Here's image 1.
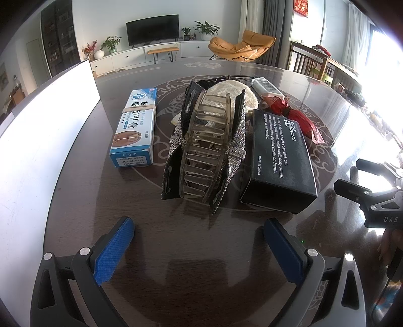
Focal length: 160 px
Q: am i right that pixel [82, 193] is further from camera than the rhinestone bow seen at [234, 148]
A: Yes
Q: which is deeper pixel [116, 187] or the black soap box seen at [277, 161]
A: Pixel [116, 187]
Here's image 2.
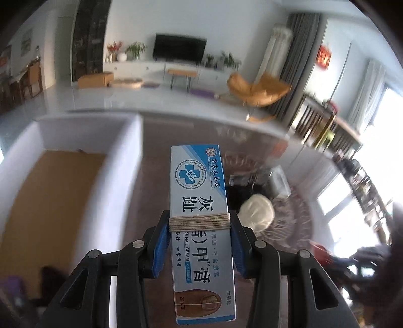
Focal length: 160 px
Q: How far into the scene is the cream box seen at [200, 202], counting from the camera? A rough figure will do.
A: Approx. 12cm
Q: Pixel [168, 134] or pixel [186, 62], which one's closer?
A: Pixel [168, 134]
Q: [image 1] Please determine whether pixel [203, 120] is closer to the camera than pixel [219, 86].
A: Yes
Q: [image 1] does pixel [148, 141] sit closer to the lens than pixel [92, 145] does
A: Yes
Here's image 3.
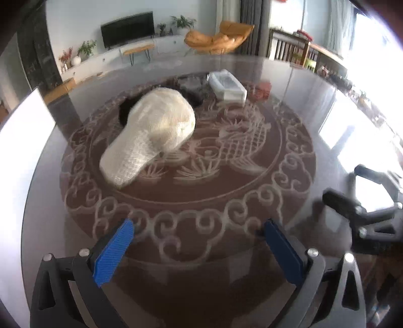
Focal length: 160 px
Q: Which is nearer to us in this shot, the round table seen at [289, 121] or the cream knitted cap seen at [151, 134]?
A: The cream knitted cap
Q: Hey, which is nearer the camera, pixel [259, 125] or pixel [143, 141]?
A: Pixel [143, 141]
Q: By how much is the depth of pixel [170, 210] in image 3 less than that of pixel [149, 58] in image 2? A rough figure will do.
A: 209cm
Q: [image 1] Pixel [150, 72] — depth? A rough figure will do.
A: Approx. 31cm
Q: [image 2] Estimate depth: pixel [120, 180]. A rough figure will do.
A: Approx. 23cm
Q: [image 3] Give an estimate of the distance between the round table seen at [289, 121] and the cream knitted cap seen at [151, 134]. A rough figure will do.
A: Approx. 16cm
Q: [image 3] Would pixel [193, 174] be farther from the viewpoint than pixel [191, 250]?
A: Yes
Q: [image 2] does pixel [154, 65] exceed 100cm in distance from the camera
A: Yes
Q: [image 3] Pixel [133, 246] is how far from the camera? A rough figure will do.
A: Approx. 9cm
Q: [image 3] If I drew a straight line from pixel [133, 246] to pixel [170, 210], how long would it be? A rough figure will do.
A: Approx. 4cm
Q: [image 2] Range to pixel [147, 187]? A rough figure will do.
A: Approx. 29cm
